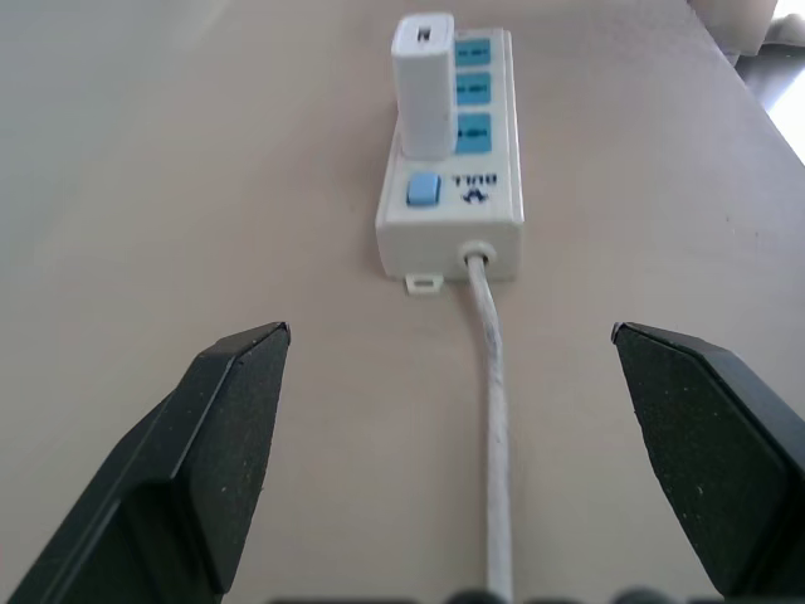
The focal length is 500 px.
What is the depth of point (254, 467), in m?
0.082
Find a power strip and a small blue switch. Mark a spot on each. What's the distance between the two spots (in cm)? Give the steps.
Power strip: pixel (450, 208), depth ≈ 19.5 cm
Small blue switch: pixel (423, 185), depth ≈ 20.1 cm
Gap in the image plane ≈ 1.5 cm
Depth gap = 20.1 - 19.5 = 0.6 cm
Total distance = sqrt(gap in the image plane^2 + depth gap^2) = sqrt(1.5^2 + 0.6^2) = 1.6 cm
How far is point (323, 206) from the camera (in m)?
0.261
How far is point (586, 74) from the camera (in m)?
0.311
